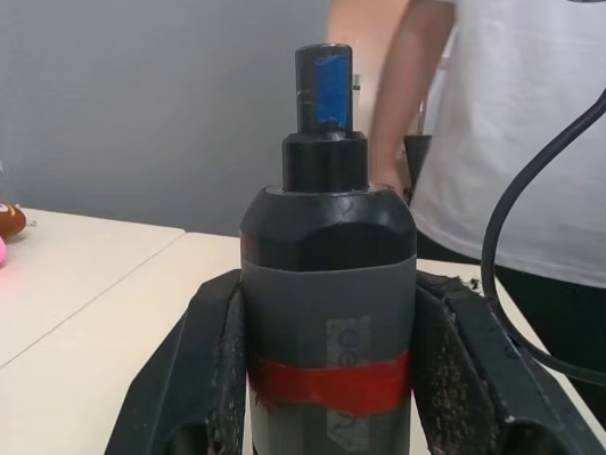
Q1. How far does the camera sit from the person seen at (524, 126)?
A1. I'd estimate 0.585 meters.

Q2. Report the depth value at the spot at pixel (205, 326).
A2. Looks like 0.071 meters.

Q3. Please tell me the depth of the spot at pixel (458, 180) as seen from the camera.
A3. 0.656 meters from the camera.

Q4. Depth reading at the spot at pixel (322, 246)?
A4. 0.073 meters.

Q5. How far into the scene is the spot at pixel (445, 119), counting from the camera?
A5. The camera is 0.684 meters from the spot at pixel (445, 119).

